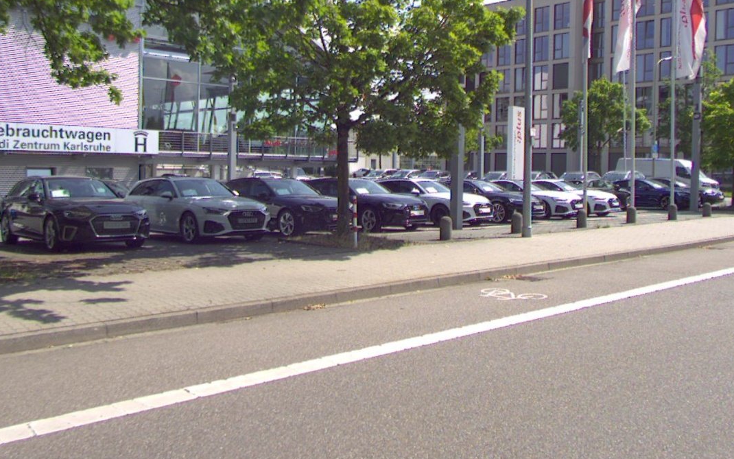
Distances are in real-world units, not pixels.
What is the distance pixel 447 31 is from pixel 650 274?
5288mm

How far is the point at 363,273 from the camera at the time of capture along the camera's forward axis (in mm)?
9750

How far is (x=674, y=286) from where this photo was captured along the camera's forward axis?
33.1 feet

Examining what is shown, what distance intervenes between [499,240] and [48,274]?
8986mm

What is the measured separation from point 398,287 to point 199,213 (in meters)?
5.86

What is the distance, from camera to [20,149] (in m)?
24.9

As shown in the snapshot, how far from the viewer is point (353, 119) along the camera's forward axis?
45.8 feet

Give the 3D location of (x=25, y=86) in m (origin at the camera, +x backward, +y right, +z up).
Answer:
(-25.71, -13.62, 5.43)

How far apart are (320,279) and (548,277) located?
148 inches

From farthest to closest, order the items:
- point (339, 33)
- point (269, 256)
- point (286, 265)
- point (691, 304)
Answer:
point (339, 33) → point (269, 256) → point (286, 265) → point (691, 304)

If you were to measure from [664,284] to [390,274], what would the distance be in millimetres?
3947

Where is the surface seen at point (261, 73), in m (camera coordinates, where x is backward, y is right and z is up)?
(-12.84, -2.06, 2.89)

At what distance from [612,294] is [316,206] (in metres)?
7.74

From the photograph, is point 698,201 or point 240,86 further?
point 698,201

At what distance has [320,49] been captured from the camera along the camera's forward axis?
1444 centimetres

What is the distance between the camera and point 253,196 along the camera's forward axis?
48.8 ft

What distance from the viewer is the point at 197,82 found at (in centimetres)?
3138

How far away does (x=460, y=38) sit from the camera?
13.5 m

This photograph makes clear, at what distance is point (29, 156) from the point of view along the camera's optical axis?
26095 mm

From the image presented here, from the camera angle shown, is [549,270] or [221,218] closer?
[549,270]

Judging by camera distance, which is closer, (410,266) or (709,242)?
(410,266)

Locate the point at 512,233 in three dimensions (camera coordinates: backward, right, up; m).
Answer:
(-15.67, 3.23, -0.07)

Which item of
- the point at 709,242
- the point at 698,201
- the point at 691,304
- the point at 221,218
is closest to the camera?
the point at 691,304
